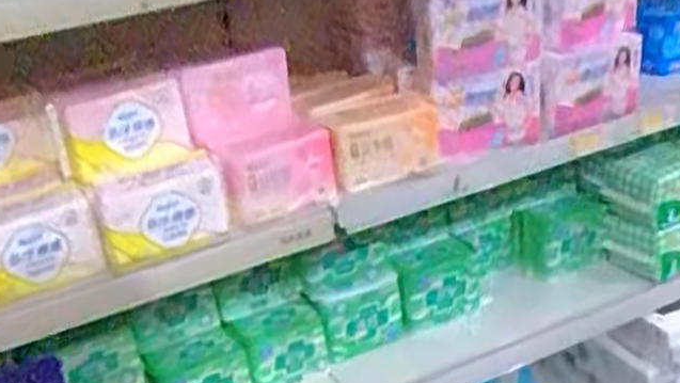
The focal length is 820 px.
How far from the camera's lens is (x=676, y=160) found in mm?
1356

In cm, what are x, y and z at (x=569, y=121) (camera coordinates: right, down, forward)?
(35.5, -10.9, 127.4)

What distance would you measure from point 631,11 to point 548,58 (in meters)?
0.160

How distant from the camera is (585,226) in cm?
147.6

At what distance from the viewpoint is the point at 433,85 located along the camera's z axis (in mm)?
1184

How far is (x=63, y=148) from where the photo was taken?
1.010 meters

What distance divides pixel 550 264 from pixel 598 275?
8.9cm

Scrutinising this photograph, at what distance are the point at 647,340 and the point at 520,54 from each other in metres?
0.650

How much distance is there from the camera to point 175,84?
104.1cm

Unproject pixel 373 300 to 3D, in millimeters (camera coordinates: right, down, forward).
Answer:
(54, 177, 1333)

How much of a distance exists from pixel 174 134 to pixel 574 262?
0.833 meters

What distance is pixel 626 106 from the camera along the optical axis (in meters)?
1.264

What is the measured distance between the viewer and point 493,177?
1.163m

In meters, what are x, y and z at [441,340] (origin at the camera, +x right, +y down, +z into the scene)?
(0.173, 0.255, 1.401)

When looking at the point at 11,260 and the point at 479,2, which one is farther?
the point at 479,2

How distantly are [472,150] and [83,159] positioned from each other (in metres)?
0.530

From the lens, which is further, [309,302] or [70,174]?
[309,302]

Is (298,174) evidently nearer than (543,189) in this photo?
Yes

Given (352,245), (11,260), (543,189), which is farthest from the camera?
(543,189)

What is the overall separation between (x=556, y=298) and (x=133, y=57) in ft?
3.041

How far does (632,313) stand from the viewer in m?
1.456

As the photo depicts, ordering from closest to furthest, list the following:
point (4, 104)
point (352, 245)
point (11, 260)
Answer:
point (11, 260) → point (4, 104) → point (352, 245)

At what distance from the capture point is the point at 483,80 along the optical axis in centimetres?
111.1
